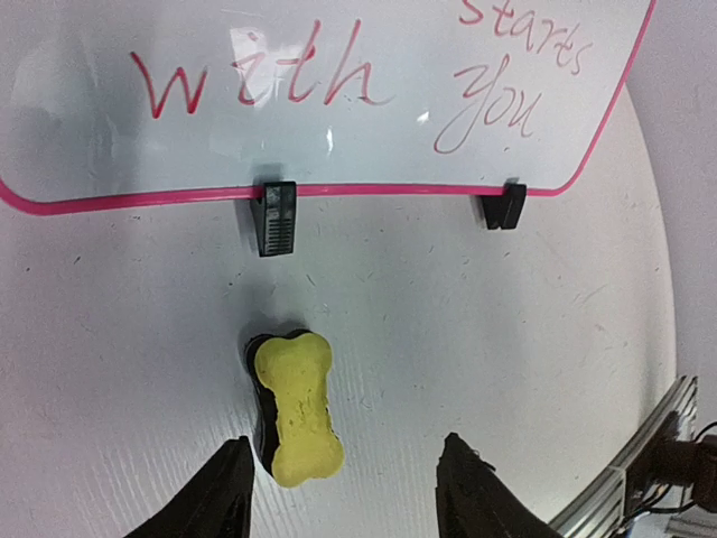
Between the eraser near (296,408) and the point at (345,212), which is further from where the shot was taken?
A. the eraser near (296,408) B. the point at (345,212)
B

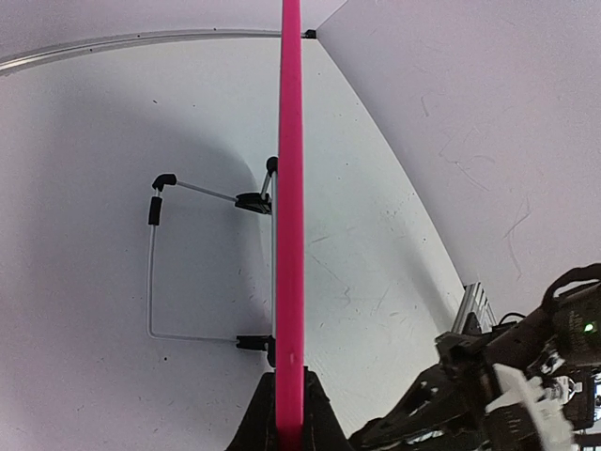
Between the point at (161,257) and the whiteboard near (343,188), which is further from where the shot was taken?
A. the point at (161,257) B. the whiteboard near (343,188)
B

